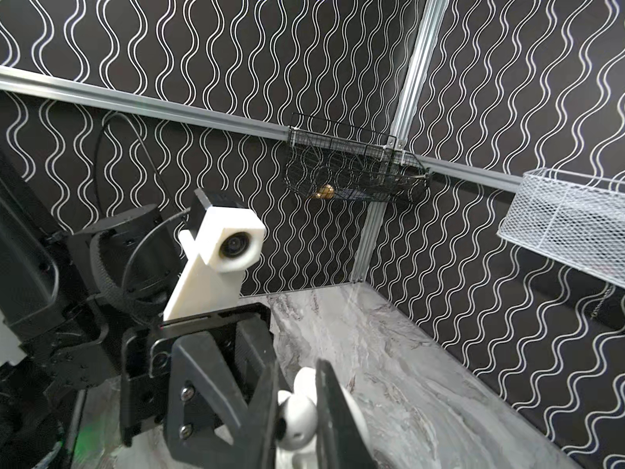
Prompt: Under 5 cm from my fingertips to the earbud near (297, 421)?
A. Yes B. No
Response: A

